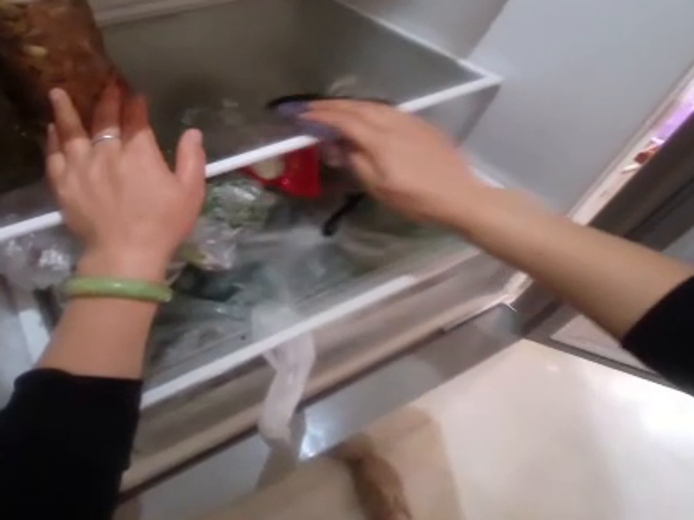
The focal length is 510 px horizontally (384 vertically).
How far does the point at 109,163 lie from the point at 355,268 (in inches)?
12.86

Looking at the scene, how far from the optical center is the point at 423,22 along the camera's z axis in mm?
483

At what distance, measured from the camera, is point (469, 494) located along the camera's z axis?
4.790ft

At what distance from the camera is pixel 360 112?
0.388 metres

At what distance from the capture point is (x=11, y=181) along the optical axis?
321mm

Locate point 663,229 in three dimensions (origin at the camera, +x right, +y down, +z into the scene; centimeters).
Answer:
(26.4, -3.8, 47.1)

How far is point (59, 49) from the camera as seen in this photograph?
0.296 meters

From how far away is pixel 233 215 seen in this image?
1.614ft

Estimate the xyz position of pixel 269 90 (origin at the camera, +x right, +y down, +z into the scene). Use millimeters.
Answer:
(-100, -291, 625)

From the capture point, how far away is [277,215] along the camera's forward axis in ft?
1.920

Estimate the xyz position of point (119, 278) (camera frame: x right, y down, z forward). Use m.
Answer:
(-0.143, 0.015, 0.321)

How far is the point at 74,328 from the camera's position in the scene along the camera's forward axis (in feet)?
1.036

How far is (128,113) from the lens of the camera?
1.080ft

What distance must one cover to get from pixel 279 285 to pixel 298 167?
0.546 ft
